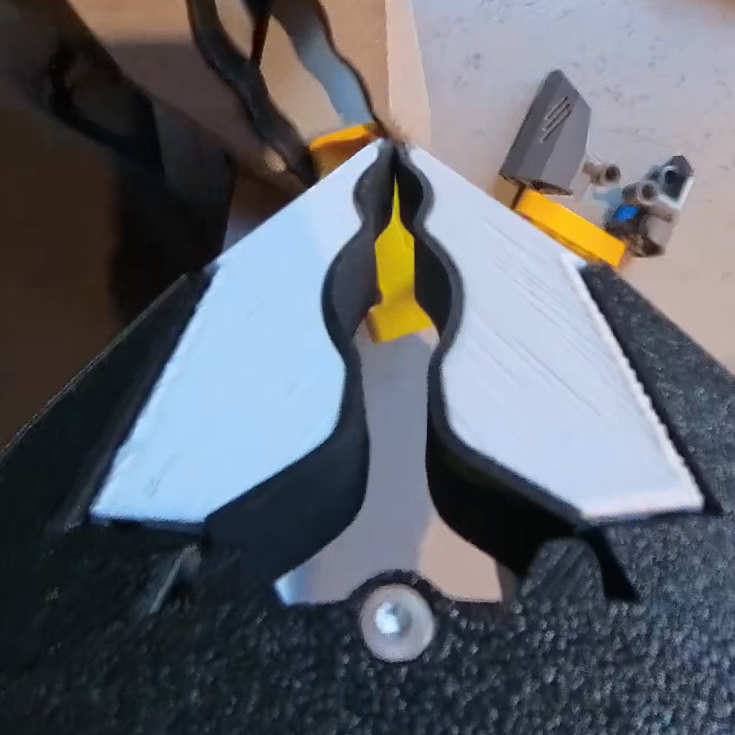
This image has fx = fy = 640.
please estimate depth for the point at x=557, y=527
I need it in cm. Tell me briefly.

The distance from the camera to the point at x=557, y=527 is 6.9 centimetres.

The point at x=199, y=117 to the point at x=502, y=355, how far? I need it in cm. Tell me briefly.

A string stretched from the point at x=199, y=117 to the point at x=502, y=355 would measure 10.4 centimetres.

Please determine how far apart the point at x=12, y=512 and the point at x=87, y=546 are. I need it in cm. Tell me briefly.

The point at x=12, y=512 and the point at x=87, y=546 sit about 0.9 centimetres from each other.

